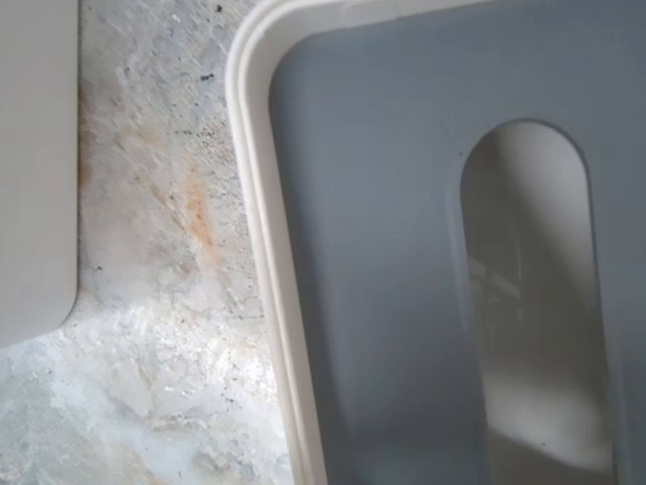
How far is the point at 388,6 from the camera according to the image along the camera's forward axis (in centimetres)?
10.5

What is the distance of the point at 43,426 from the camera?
196 mm

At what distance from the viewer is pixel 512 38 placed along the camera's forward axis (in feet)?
0.33

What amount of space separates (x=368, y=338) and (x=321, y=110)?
0.163ft

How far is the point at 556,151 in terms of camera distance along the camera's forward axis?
101 millimetres

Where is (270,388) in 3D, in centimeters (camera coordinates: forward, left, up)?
(17.8, 1.7, -4.9)

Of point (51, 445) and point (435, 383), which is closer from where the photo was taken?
point (435, 383)

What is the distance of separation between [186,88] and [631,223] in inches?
5.67

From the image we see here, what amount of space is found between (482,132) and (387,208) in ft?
0.09

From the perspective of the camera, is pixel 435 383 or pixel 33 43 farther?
pixel 33 43

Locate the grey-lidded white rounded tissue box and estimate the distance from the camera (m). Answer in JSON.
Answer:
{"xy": [376, 198], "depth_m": 0.112}

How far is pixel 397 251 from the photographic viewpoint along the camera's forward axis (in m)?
0.11

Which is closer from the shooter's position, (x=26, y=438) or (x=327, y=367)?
(x=327, y=367)

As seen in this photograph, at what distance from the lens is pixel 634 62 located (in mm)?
95

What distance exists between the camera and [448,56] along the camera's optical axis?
0.10 metres

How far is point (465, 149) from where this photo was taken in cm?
10.6

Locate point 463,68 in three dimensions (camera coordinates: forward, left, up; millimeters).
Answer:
(104, -31, 35)

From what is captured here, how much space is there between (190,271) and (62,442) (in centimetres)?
7.6
